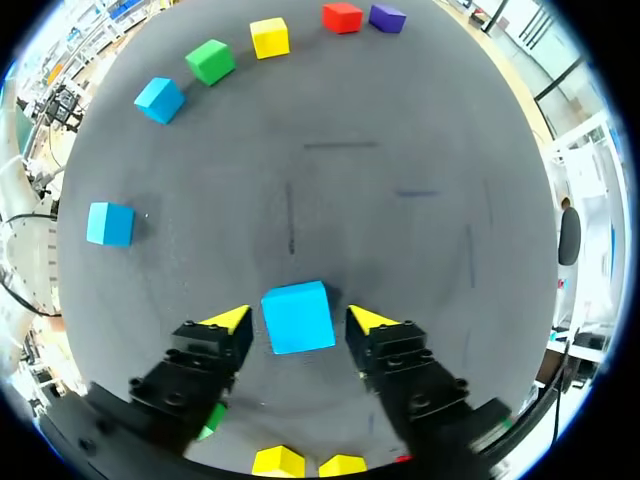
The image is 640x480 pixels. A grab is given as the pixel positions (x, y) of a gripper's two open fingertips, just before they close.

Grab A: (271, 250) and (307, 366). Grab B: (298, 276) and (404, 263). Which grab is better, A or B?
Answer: A

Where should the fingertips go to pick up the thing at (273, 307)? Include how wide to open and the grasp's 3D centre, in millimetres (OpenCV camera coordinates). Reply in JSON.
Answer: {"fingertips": [[255, 317], [347, 302]], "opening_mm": 53, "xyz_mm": [-3, 44, 112]}

